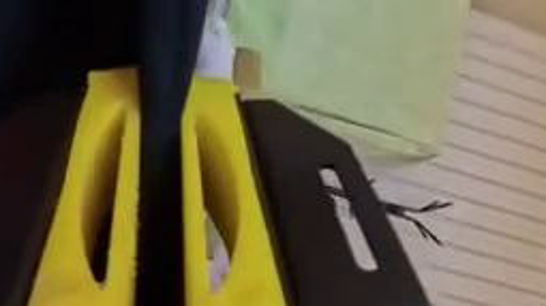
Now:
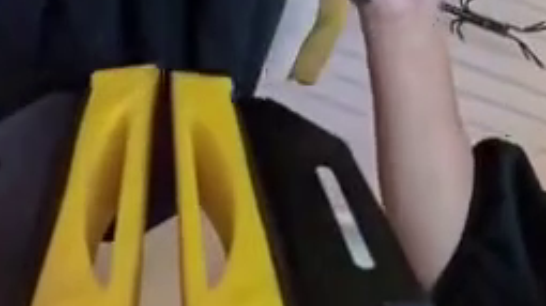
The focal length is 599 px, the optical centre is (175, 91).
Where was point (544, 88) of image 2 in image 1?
[443, 263]
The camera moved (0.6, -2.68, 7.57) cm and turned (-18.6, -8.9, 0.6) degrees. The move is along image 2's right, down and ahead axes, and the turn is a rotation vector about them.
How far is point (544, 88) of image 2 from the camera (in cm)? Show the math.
Same point in image 1: (443, 263)
Lens distortion: too large to triangulate
Depth by eye ≈ 213.6 cm
